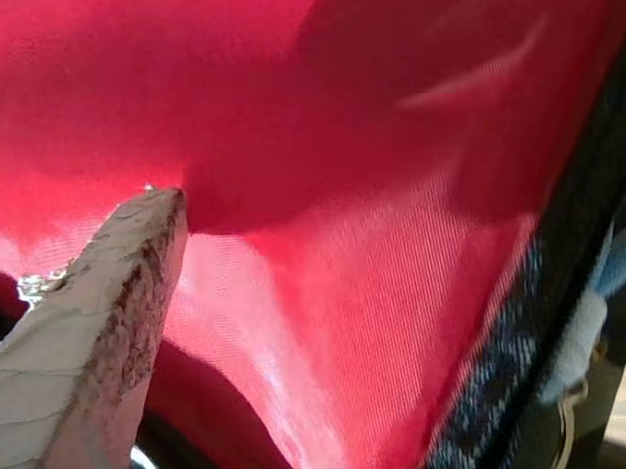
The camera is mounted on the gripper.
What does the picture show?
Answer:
It shows a close view of glossy red fabric with a dark edge, and a pale, tapered object in front of it at the lower left.
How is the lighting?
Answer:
Strong light makes bright patches and dark shadows on the fabric.
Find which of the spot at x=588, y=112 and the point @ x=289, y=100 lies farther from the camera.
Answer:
The point @ x=289, y=100
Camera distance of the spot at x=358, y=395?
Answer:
12.5 centimetres
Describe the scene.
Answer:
Shiny red fabric fills most of the view, with a dark, textured band running along its right side. A pale, rough-edged object with a tapered end juts in from the lower left, with a bit of something shiny beside it. Some blue and metallic items are partly visible at the right edge.
